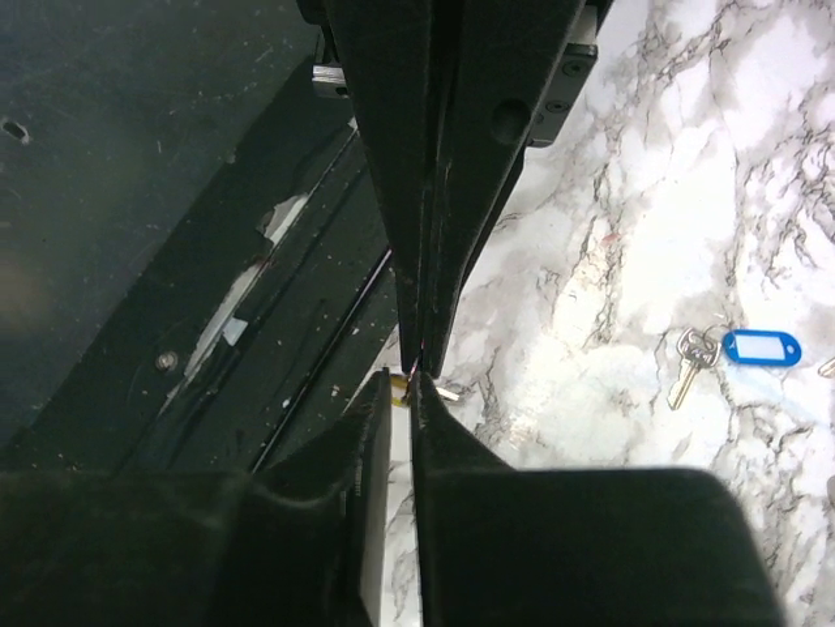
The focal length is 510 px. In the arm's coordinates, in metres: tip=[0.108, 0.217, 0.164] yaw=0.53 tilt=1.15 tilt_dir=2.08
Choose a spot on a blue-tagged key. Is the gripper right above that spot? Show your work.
Blue-tagged key: pixel (749, 346)
Spot straight below the gripper: (398, 423)
Offset right in the picture ≈ 0.215 m
Offset up in the picture ≈ 0.043 m
Picture right, in the arm's axes = (cos(yaw), sin(yaw)) = (cos(0.53), sin(0.53)) = (0.863, 0.506)
Picture up, in the arm's axes = (-sin(yaw), cos(yaw)) = (-0.506, 0.863)
Move = offset right × picture right + offset up × picture up = 0.215 × (0.863, 0.506) + 0.043 × (-0.506, 0.863) = (0.164, 0.146) m
Target = tip + move = (0.108, 0.217) + (0.164, 0.146) = (0.272, 0.363) m
Length of the move = √(0.164² + 0.146²) = 0.220 m
Lined up (within 0.02 m)? 0.220 ≥ 0.02, so no
